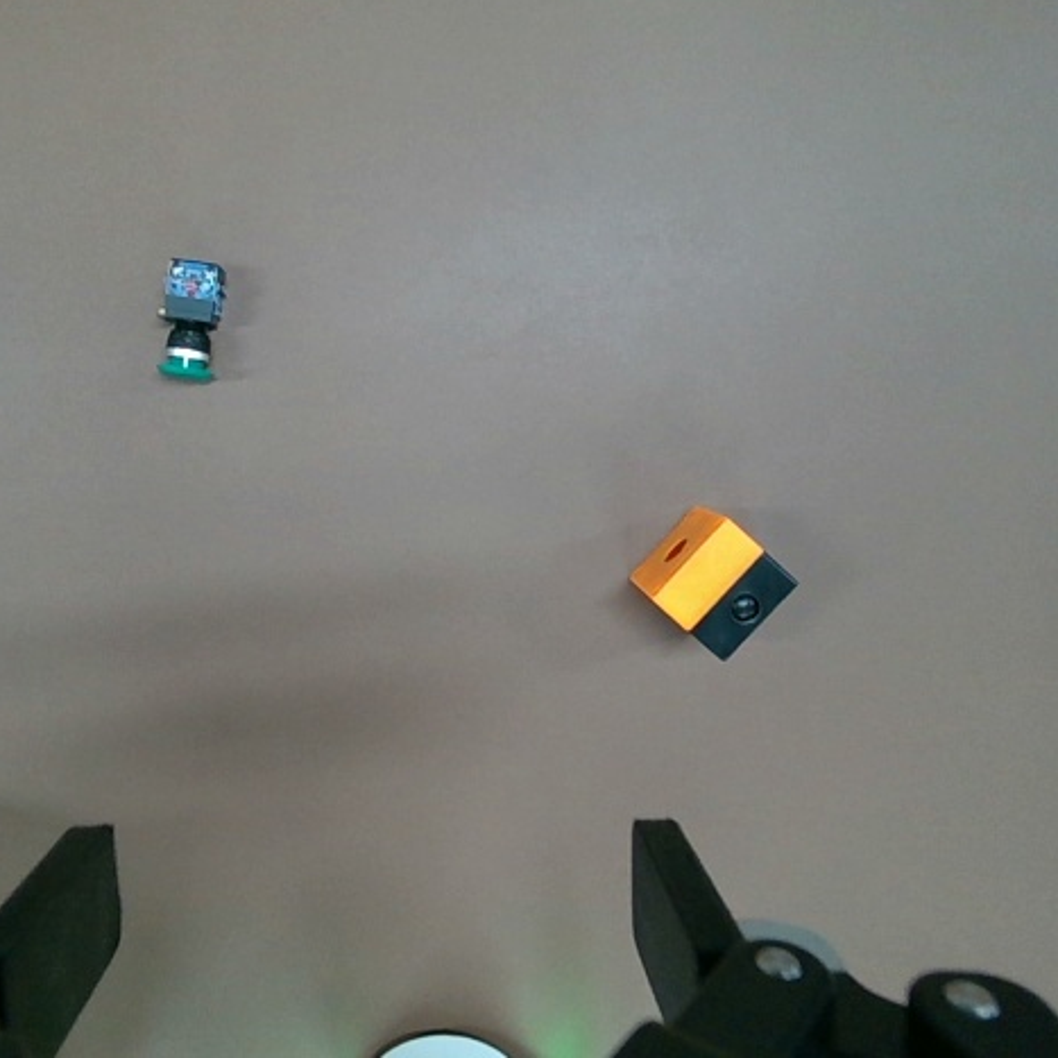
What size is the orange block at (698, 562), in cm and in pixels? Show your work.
Actual size ≈ 7.2 cm
Edge pixels: (658, 606), (735, 523)
Size in pixels = sqrt((735 - 658)^2 + (606 - 523)^2) = 113 px
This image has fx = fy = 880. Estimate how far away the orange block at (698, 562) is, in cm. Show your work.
Depth = focal length * actual size / size in pixels = 880 * 7.2 / 113 = 56.1 cm
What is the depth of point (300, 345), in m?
0.623
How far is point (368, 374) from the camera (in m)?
0.625
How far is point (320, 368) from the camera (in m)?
0.625
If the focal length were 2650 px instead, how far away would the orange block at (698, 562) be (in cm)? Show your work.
Depth = focal length * actual size / size in pixels = 2650 * 7.2 / 113 = 168.8 cm
